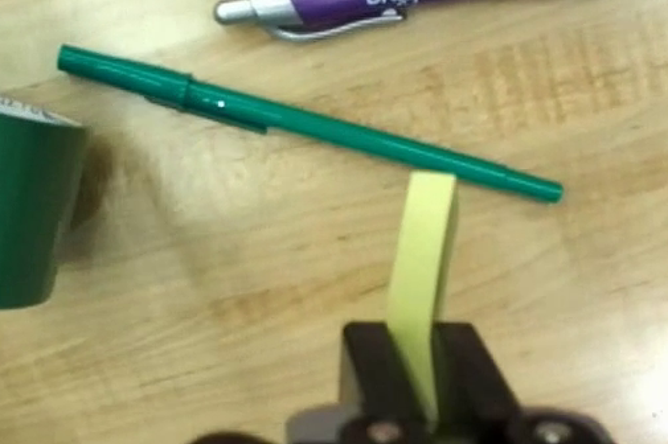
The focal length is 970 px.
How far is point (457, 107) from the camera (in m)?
0.290
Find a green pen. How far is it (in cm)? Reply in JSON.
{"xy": [160, 85], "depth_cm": 28.4}
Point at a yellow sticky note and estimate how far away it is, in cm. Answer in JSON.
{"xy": [430, 204], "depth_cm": 17.2}
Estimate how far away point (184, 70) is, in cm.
29.3
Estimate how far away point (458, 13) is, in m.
0.285
